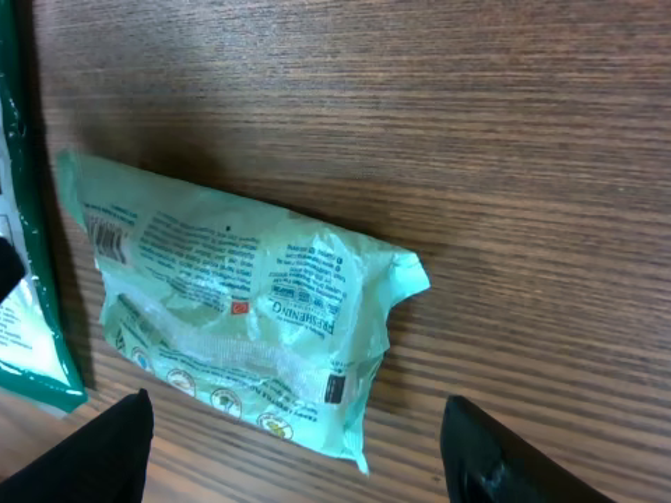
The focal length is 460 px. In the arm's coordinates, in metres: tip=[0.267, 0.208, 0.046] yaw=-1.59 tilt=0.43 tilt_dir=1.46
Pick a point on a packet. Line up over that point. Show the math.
Packet: pixel (252, 292)
Where the gripper would land: (348, 335)
Offset right in the picture ≈ -0.028 m
Offset up in the picture ≈ 0.008 m
Picture right, in the arm's axes = (cos(yaw), sin(yaw)) = (cos(-1.59), sin(-1.59)) = (-0.019, -1.000)
Picture up, in the arm's axes = (-sin(yaw), cos(yaw)) = (1.000, -0.019)
Move = offset right × picture right + offset up × picture up = -0.028 × (-0.019, -1.000) + 0.008 × (1.000, -0.019) = (0.009, 0.028) m
Target = tip + move = (0.267, 0.208) + (0.009, 0.028) = (0.276, 0.236) m
Distance to move = √(0.009² + 0.028²) = 0.029 m
Lined up before moving (within 0.02 m)? 0.029 ≥ 0.02, so no
